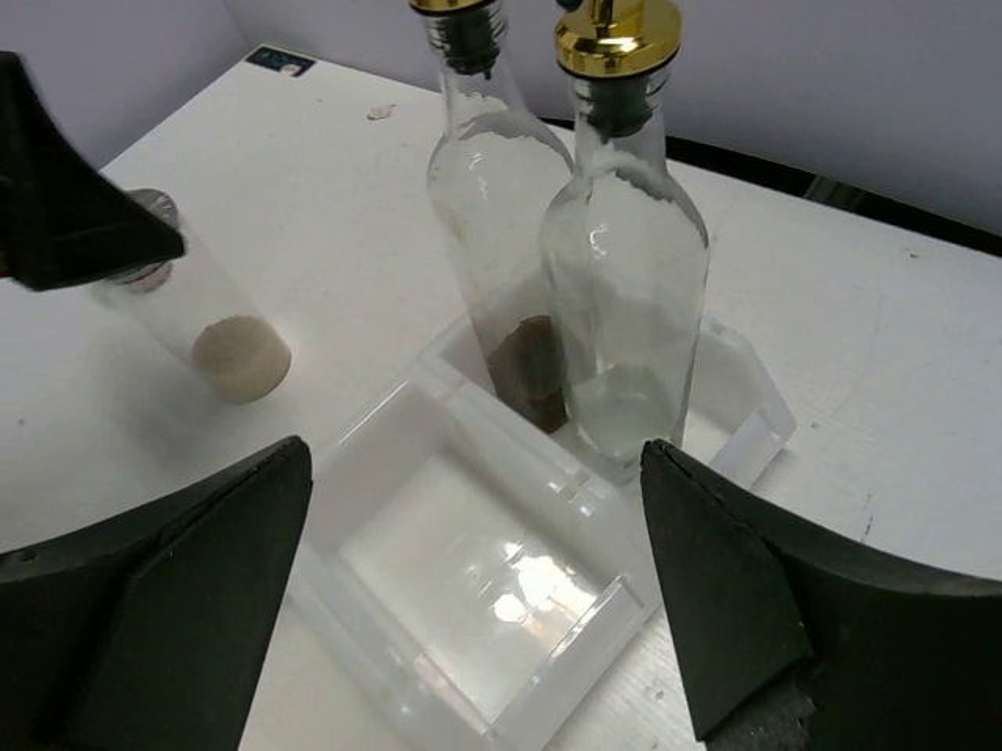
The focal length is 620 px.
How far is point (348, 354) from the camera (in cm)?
47.3
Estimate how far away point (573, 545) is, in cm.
34.2
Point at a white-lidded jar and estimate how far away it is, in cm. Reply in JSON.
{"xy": [185, 301], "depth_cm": 38.7}
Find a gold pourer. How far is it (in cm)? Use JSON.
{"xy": [611, 38], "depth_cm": 16.5}
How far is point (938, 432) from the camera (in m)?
0.356
